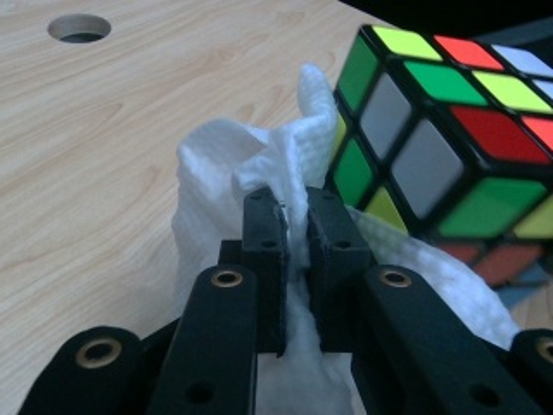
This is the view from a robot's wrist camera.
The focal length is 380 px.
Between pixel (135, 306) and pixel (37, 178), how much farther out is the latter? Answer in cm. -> approximately 3.3 centimetres
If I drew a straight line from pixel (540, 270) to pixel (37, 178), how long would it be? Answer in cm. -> approximately 23.6 centimetres
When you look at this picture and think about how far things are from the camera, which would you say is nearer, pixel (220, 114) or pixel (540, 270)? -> pixel (540, 270)
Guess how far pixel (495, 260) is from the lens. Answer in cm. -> approximately 12.1 centimetres
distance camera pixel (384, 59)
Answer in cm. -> approximately 12.1 centimetres
